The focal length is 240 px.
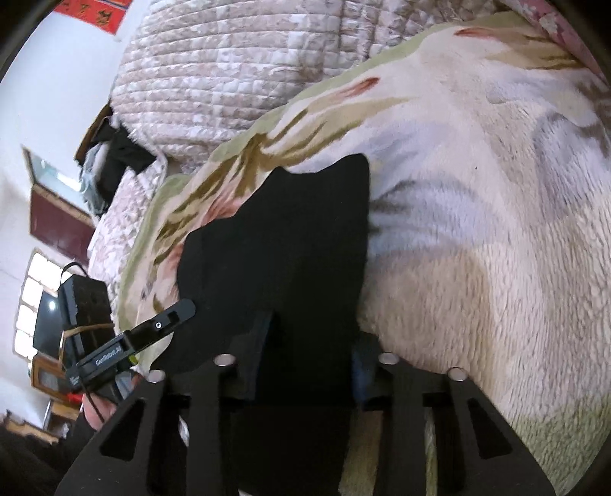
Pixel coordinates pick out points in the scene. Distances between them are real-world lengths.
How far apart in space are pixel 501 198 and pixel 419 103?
11.4 centimetres

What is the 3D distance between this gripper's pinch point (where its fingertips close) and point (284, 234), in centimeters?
5.7

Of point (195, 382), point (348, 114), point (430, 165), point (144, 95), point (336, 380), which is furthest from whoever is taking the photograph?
point (144, 95)

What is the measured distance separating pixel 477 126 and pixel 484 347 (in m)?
0.128

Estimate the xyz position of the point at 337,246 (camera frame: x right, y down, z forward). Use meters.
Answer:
(0.018, -0.005, 0.125)

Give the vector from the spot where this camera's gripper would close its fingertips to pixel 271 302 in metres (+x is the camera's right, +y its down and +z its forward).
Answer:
(-0.019, -0.010, 0.000)

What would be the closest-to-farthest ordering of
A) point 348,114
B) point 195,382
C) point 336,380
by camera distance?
point 195,382
point 336,380
point 348,114

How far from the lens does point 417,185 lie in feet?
0.386

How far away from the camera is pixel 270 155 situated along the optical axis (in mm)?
288

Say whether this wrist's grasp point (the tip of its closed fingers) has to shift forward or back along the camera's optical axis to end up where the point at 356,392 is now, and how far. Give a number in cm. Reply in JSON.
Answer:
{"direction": "back", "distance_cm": 5.8}

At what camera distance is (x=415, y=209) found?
11.3 centimetres

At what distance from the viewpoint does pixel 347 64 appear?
286 millimetres

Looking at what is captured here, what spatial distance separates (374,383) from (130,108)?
0.771 meters

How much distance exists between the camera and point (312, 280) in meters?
0.121

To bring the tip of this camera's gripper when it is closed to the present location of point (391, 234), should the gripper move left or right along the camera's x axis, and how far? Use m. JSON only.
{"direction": "right", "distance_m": 0.045}

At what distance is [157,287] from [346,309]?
14.59 inches

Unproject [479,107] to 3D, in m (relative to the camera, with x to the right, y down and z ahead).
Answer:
(0.117, -0.099, 0.099)

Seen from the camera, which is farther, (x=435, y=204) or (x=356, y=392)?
(x=435, y=204)

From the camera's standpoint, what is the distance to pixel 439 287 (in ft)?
0.287

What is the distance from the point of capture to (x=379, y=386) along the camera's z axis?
6.7cm

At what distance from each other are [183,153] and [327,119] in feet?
1.555

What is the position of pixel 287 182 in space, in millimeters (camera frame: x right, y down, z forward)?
(-13, -59, 186)

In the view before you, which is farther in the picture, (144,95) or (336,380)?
(144,95)

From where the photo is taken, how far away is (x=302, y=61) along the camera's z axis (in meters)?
0.285

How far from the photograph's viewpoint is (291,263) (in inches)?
5.30
